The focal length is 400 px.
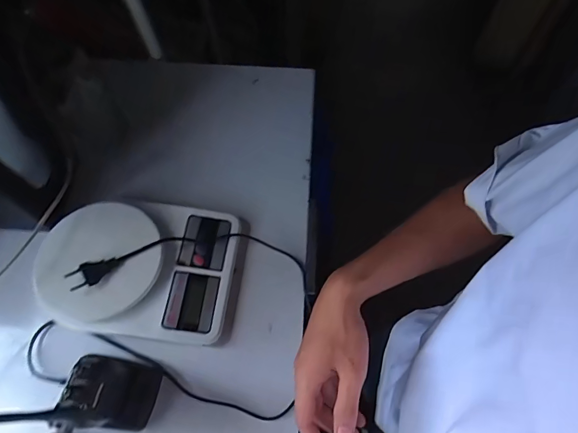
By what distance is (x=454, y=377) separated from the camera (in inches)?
13.41

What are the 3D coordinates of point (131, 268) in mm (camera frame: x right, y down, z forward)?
(-183, 61, 474)

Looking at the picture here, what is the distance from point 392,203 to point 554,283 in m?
0.812

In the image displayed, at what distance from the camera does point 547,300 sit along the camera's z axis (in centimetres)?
24.5

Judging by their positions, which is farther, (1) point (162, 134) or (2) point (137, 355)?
(1) point (162, 134)

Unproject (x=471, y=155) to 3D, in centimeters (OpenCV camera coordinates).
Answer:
(44.2, -14.9, 94.4)

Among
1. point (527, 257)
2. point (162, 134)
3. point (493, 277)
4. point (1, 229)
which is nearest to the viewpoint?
point (527, 257)

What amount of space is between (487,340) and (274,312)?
0.251 metres

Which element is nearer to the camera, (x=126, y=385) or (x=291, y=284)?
(x=126, y=385)

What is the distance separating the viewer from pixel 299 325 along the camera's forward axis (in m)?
0.483

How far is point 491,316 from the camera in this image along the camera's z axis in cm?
31.4

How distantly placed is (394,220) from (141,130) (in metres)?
0.680

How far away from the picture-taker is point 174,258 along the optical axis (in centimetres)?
48.8

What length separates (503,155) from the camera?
381 mm

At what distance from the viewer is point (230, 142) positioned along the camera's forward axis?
646 millimetres

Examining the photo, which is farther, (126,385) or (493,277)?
(126,385)

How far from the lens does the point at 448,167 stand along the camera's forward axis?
36.89 inches

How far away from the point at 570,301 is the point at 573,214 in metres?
0.054

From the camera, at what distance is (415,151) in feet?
3.016

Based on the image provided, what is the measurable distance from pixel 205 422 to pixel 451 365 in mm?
265

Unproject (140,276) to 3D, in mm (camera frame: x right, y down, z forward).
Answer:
(-172, 70, 472)

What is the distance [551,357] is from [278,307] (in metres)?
0.311

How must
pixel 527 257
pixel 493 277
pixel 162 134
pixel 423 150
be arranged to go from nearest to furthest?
pixel 527 257
pixel 493 277
pixel 162 134
pixel 423 150
